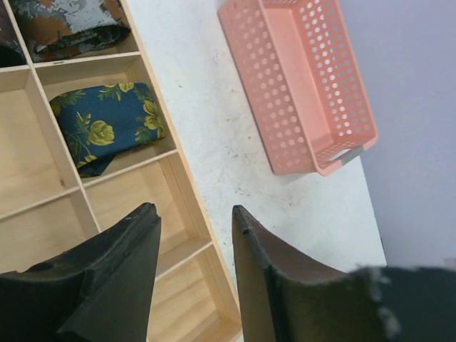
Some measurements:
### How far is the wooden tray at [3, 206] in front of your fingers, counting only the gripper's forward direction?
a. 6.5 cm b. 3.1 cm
a. 6.5 cm

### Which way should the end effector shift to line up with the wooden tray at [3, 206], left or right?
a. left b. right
a. left

